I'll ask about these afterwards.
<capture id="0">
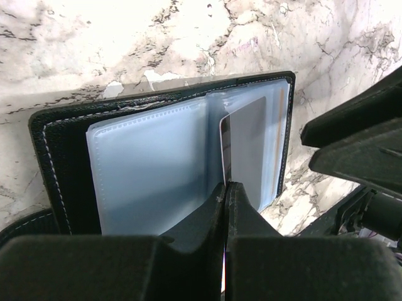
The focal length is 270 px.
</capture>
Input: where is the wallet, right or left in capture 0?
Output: left
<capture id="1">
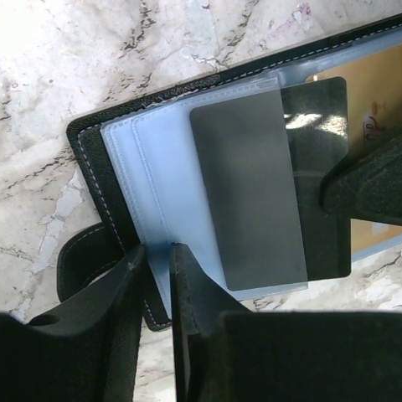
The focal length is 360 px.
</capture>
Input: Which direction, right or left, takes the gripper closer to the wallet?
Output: left
